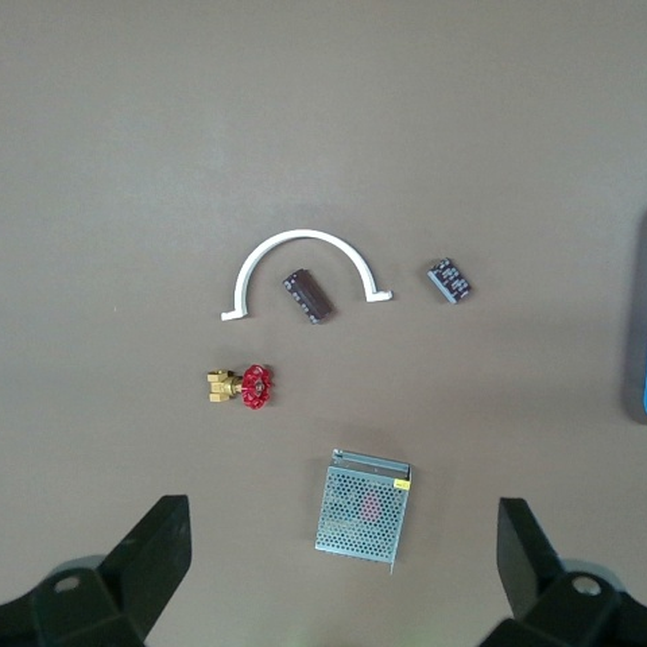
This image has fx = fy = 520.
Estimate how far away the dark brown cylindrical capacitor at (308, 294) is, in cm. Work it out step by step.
Real size ≈ 6.8 cm
Edge pixels: (291, 272), (327, 320)
Apparent size = sqrt((327 - 291)^2 + (320 - 272)^2) = 60 px
Depth = focal length * real size / apparent size = 520 * 6.8 / 60 = 58.9 cm
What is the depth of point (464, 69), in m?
0.577
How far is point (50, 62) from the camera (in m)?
0.599
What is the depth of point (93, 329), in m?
0.642
